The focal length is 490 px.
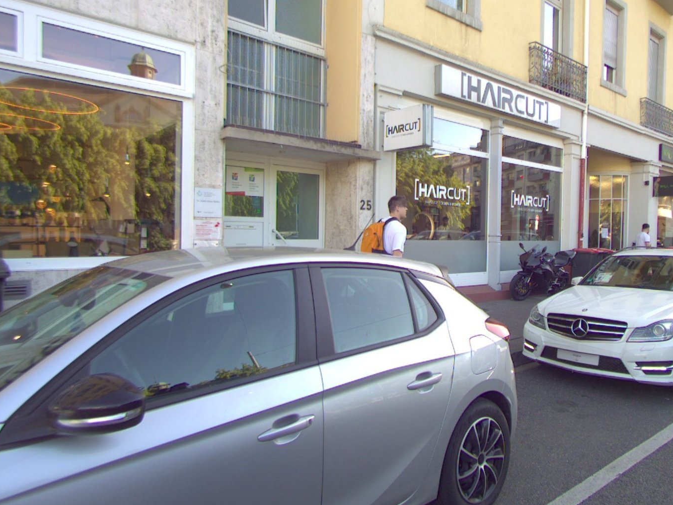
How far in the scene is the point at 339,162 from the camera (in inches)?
317

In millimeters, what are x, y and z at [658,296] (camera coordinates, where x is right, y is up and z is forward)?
(3395, -457, 4919)

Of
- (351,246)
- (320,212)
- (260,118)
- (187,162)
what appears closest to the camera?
(351,246)

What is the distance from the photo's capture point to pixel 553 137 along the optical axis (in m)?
11.2

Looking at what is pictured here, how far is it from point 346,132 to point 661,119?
1225 centimetres

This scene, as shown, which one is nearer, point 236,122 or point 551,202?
point 236,122

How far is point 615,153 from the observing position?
14.4 meters

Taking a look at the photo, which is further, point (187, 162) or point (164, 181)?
point (164, 181)

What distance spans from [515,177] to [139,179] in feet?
35.0

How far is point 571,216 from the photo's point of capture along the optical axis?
11.5 metres

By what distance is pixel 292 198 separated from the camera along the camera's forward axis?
9364mm

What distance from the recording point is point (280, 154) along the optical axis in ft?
25.7

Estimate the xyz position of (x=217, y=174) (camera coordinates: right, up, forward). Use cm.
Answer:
(-149, 95, 639)

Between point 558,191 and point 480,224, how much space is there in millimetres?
3215

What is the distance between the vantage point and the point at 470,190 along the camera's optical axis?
9.56 meters

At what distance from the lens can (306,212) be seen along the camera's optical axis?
8943 millimetres

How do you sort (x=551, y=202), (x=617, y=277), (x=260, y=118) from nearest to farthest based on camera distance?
(x=617, y=277)
(x=260, y=118)
(x=551, y=202)

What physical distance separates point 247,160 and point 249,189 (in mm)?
412

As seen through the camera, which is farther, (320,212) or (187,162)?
(320,212)

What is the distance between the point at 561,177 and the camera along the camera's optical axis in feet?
38.4

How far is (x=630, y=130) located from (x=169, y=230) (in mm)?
12550

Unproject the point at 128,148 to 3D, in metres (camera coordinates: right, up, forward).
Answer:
(-3.60, 1.76, 8.95)

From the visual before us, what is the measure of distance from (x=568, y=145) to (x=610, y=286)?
7.12 meters
